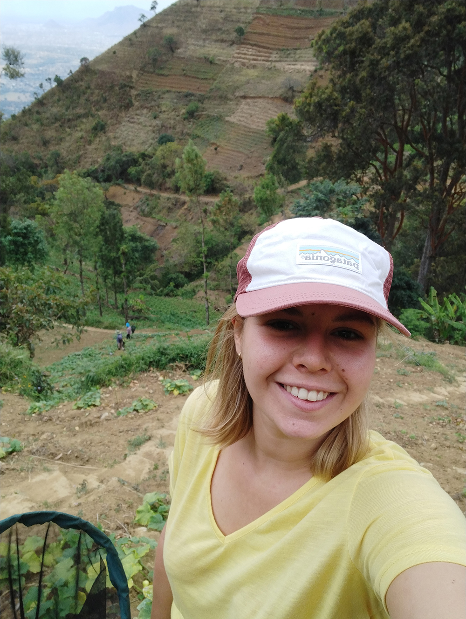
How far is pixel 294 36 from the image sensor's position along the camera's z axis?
54562 mm

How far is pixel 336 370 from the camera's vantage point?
1.00 m

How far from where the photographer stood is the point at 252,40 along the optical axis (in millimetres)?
54719

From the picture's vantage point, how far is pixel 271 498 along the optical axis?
3.88 ft

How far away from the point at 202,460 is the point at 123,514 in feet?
6.66

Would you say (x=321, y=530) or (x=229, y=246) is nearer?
(x=321, y=530)

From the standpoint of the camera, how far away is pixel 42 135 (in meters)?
47.8

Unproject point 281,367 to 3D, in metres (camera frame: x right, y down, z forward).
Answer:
(0.12, 0.14, 1.05)

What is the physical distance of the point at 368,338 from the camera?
3.35 feet

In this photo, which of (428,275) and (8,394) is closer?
(8,394)

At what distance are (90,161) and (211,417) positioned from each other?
47847mm

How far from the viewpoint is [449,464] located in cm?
384

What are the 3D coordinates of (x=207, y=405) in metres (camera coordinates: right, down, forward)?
(-0.09, 0.34, 1.52)

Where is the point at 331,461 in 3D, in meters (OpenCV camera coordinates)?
(0.24, 0.37, 1.07)

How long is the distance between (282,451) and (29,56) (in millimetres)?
73487

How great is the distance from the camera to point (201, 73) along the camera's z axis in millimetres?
52000

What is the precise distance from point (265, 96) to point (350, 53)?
3710 centimetres

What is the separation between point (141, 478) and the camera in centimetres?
365

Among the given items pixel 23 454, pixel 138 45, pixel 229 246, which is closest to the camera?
pixel 23 454

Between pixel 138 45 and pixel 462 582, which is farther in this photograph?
pixel 138 45

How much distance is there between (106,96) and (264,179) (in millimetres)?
33783

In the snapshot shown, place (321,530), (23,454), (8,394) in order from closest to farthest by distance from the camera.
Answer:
(321,530) → (23,454) → (8,394)

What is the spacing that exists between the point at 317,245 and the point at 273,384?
0.35 metres
